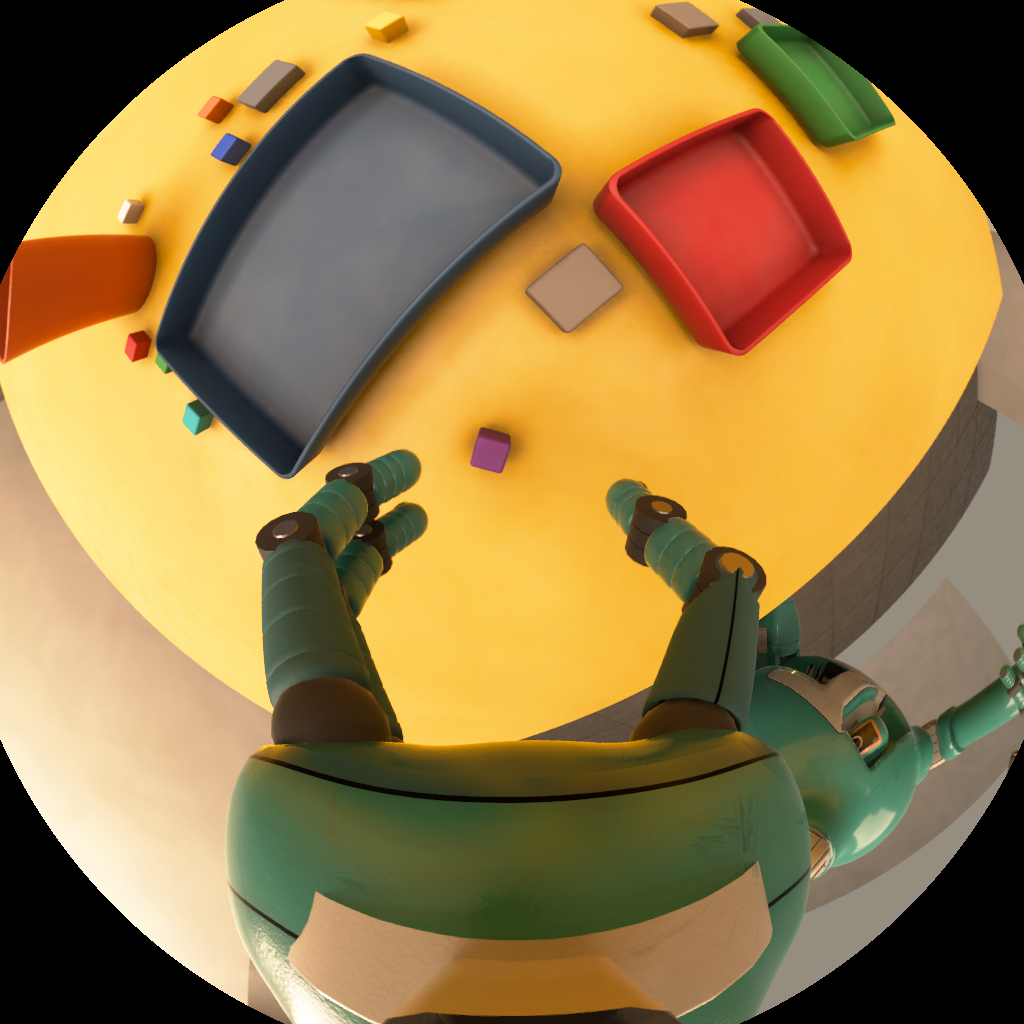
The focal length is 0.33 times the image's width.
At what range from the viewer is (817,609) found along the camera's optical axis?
154.9 centimetres

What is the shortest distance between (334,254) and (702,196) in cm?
19.4

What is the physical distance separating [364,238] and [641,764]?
20.6 centimetres

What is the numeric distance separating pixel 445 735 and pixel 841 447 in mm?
571

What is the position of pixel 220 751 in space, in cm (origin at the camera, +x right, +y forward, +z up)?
(-136.9, 86.4, -112.5)

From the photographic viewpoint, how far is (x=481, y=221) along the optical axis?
117 mm

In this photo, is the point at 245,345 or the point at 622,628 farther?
the point at 622,628

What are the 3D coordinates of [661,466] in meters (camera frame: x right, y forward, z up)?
(0.093, 0.194, 0.028)

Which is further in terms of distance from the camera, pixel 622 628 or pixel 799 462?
pixel 622 628

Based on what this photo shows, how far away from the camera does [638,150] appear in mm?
94

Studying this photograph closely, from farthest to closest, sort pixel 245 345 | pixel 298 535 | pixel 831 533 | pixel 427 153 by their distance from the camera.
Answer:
pixel 831 533 → pixel 245 345 → pixel 427 153 → pixel 298 535

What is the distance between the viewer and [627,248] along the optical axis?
12.0 cm

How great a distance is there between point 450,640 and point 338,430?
0.196 m

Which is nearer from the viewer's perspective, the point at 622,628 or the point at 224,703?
the point at 622,628

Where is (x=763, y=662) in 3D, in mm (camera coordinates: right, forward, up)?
(626, 619, -375)

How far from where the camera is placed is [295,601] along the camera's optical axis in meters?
0.050

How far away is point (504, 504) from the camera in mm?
207

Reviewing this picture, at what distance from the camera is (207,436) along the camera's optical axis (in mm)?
174

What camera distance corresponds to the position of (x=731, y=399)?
169mm

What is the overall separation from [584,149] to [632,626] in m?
0.342

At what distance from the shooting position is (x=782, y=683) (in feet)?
1.379

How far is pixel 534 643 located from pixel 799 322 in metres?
0.324

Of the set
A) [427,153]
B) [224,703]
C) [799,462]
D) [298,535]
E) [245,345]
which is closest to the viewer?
[298,535]
